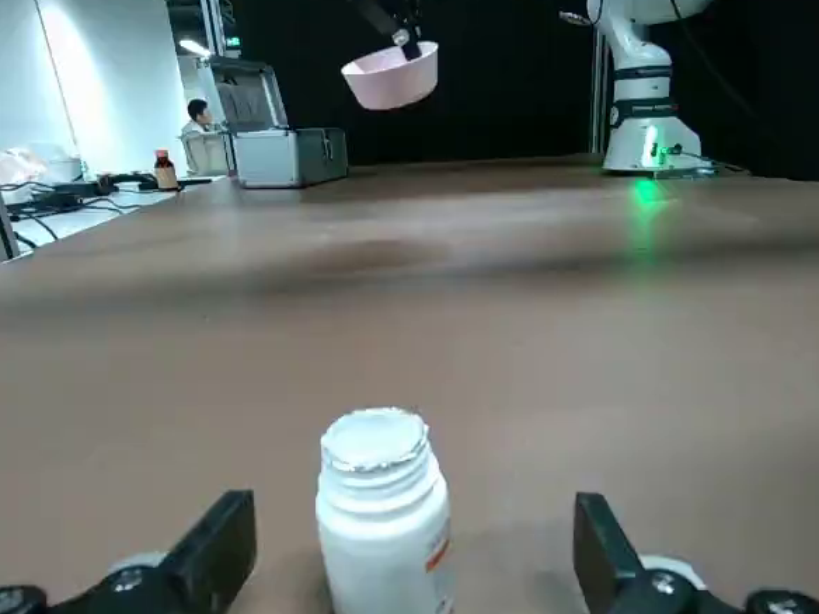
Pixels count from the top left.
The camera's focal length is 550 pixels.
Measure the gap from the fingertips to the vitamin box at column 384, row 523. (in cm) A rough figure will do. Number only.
3

